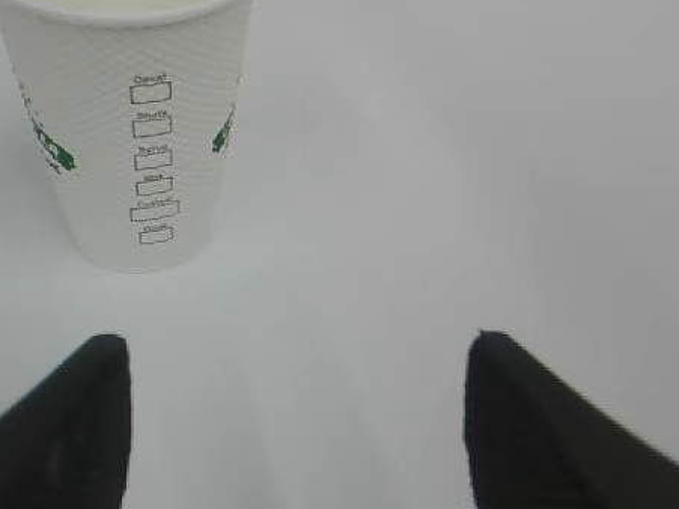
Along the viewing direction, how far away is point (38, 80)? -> 21 cm
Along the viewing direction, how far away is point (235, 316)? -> 27 cm
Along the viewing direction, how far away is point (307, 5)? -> 44 cm
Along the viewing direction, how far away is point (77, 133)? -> 22 cm
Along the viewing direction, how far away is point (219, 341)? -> 26 cm
